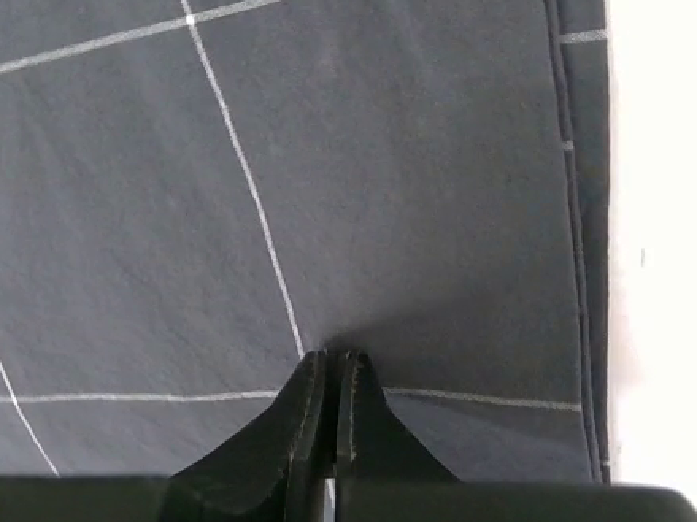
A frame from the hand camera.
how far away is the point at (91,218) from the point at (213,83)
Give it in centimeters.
5.0 cm
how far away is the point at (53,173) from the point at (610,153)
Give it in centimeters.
12.5 cm
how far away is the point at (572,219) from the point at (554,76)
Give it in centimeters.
2.6 cm
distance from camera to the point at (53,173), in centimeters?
That's 15.2 cm.
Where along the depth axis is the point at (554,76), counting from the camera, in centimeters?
Somewhere near 10.6 cm.
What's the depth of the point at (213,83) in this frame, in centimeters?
Depth: 12.9 cm.
